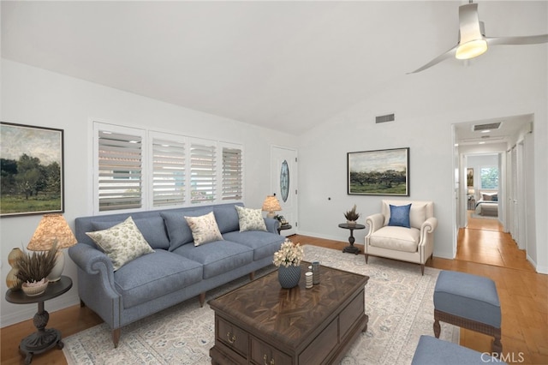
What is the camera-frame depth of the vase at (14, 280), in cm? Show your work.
Edge pixels: (13, 268), (13, 289)
Physical span across the view ≈ 17.8 cm
Span in the image = 289 - 268 = 21 px
Focal length ≈ 250 px
Distance from the camera = focal length · physical span / span in the image = 250 · 17.8 / 21 = 211.9 cm
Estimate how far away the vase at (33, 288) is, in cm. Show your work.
Edge pixels: (21, 288), (48, 281)
Physical span across the view ≈ 22.6 cm
Span in the image = √((48 - 21)² + (288 - 281)²) = 28 px
Distance from the camera = focal length · physical span / span in the image = 250 · 22.6 / 28 = 201.8 cm
